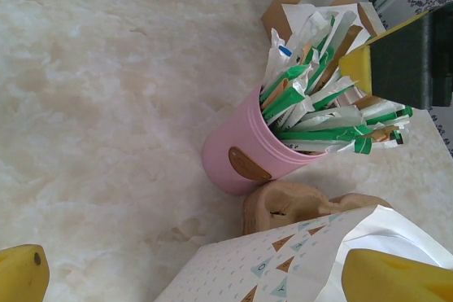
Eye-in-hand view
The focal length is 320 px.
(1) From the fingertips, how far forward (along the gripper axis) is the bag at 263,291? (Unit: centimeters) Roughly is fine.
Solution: 5 cm.
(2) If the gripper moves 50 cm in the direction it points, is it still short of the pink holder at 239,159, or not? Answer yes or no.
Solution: No.
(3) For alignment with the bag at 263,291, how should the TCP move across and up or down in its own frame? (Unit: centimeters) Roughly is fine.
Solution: Right: 4 cm, then down: 7 cm.
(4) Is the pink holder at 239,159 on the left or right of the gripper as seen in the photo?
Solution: Right.
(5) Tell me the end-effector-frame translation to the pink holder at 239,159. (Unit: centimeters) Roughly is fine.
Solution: Right: 5 cm, then down: 10 cm, then forward: 25 cm.
